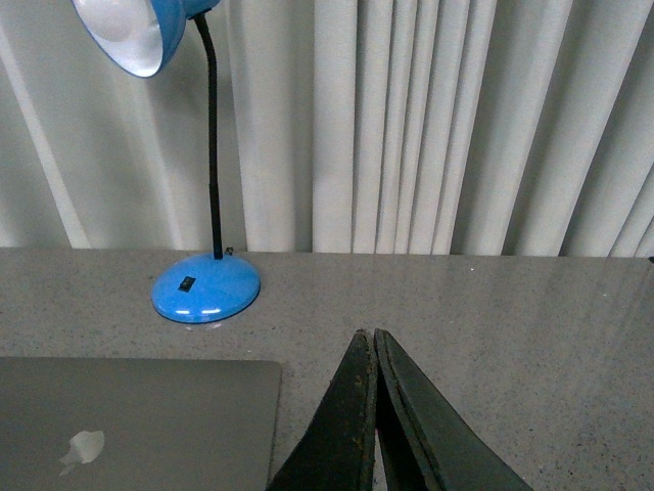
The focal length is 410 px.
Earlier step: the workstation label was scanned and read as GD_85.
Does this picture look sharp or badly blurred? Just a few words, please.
Fairly sharp
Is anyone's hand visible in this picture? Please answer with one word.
No
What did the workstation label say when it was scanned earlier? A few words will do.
GD_85
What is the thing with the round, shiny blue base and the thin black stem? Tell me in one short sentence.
It is a desk lamp.
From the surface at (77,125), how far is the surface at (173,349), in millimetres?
roughly 344 mm
